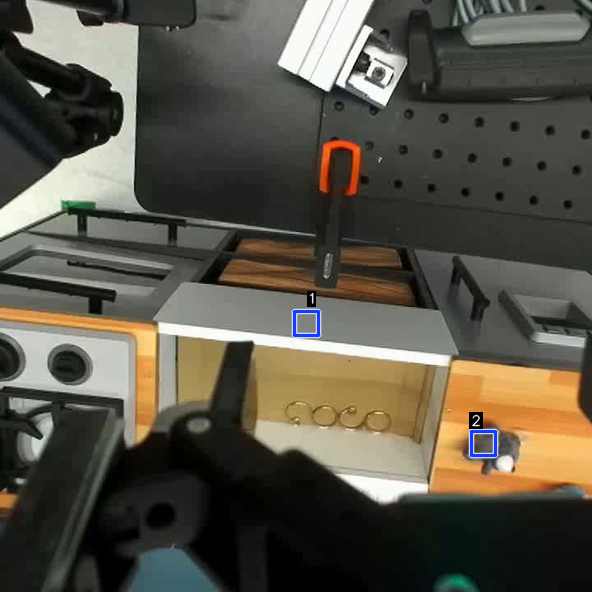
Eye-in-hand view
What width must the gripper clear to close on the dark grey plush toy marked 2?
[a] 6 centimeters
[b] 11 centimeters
a

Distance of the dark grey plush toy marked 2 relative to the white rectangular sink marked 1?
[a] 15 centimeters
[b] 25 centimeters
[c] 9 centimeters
b

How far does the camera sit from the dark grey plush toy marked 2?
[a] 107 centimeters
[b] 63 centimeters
b

